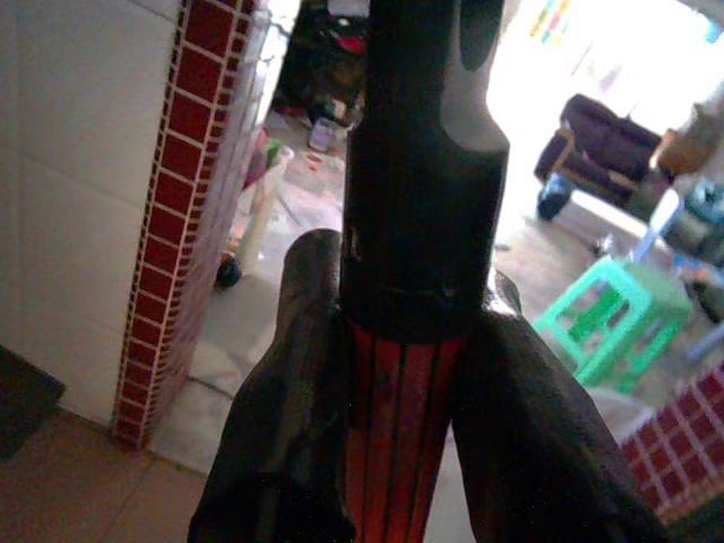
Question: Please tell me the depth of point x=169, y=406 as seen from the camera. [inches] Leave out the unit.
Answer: 36.9

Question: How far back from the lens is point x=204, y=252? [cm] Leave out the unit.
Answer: 69.5

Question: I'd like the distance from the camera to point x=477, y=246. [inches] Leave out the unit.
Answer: 2.5

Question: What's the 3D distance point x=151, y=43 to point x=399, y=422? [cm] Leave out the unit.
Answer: 54.7

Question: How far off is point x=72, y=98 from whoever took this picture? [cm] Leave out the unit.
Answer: 54.7

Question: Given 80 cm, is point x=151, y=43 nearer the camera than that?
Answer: Yes

